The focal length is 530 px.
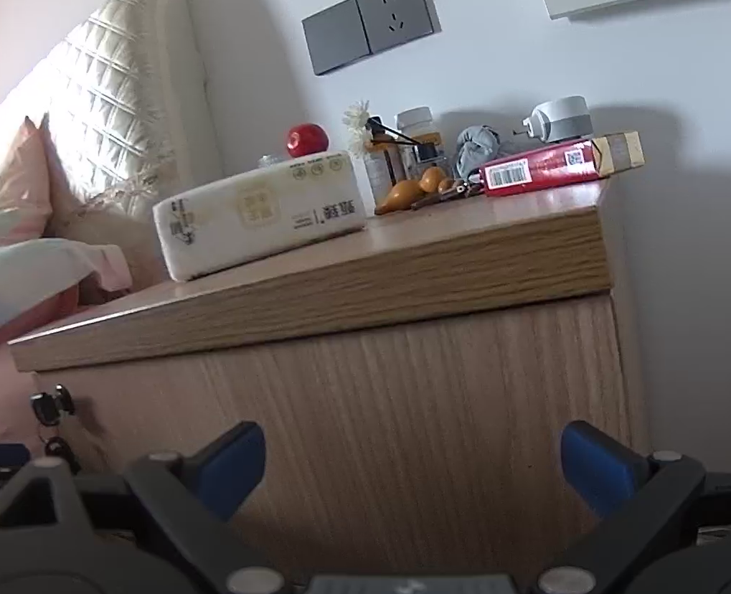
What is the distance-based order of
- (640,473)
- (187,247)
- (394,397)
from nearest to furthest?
(640,473), (394,397), (187,247)

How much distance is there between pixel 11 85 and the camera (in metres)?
1.035

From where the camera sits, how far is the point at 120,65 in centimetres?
67.2

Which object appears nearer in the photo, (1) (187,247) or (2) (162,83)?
(1) (187,247)

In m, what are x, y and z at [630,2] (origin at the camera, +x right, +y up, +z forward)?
(0.286, 0.330, 0.473)

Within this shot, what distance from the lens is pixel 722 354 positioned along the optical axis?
532 mm

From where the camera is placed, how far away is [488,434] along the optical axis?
0.606ft

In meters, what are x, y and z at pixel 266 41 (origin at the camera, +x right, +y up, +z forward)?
(-0.148, 0.365, 0.697)

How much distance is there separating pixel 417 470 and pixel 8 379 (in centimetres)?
45.0

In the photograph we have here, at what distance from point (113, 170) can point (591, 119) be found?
63.4cm

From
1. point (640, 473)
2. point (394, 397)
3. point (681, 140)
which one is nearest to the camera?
point (640, 473)

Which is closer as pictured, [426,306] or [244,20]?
[426,306]

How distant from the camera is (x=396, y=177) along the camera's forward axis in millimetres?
605

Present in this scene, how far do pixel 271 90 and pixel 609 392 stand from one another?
678 mm

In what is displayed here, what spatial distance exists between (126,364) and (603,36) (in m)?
0.562

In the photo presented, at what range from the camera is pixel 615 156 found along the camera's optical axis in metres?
0.256

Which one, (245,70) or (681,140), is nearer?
(681,140)

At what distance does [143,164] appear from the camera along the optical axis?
68.5 centimetres

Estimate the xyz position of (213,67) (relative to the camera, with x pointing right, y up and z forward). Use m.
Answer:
(-0.240, 0.353, 0.748)

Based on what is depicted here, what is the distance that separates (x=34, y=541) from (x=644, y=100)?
0.622 meters

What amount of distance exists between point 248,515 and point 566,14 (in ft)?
1.851

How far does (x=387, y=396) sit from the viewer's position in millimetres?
200

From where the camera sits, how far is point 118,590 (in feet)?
0.170
